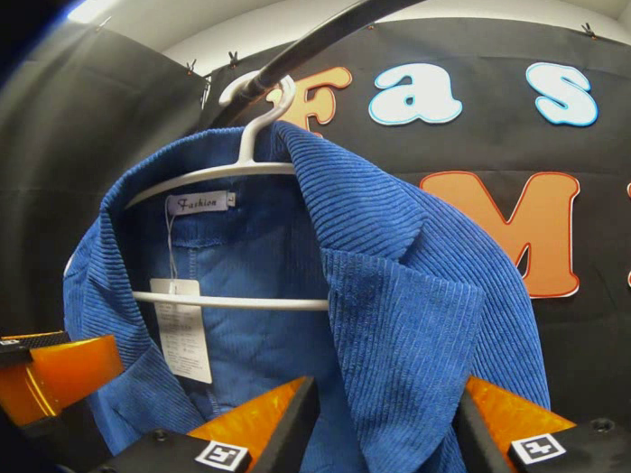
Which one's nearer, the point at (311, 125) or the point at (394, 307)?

point at (394, 307)

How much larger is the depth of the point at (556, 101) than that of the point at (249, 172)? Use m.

0.275

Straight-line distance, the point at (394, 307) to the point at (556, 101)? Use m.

0.802

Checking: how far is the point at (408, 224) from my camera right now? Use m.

0.156

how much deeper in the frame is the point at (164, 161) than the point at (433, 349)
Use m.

0.079

